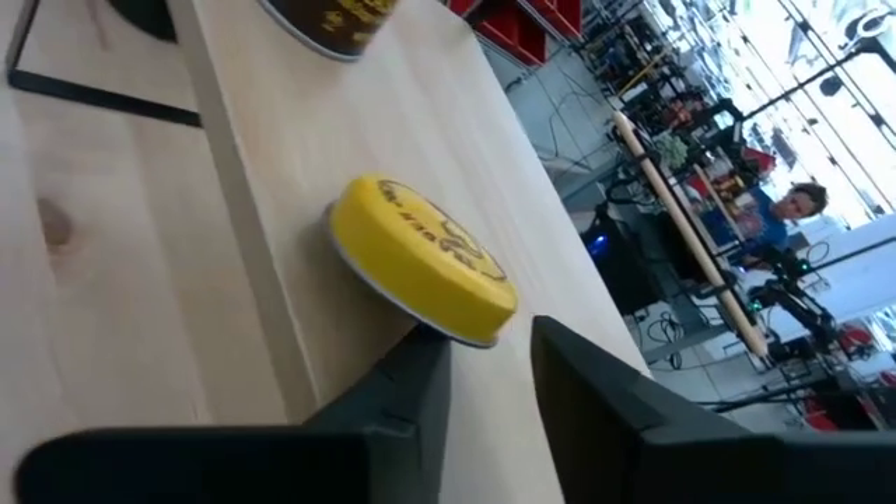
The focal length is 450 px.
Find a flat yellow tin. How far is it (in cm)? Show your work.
Pixel: (419, 273)
Edge pixels: (340, 198), (505, 322)
Size in pixels = sqrt((505 - 340)^2 + (322 - 198)^2) = 206 px
Physical size: about 4.6 cm
Distance from the camera = focal length * physical size / size in pixels = 450 * 4.6 / 206 = 10.0 cm
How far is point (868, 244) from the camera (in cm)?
268.9
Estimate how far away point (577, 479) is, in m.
0.077
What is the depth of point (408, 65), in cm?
16.9
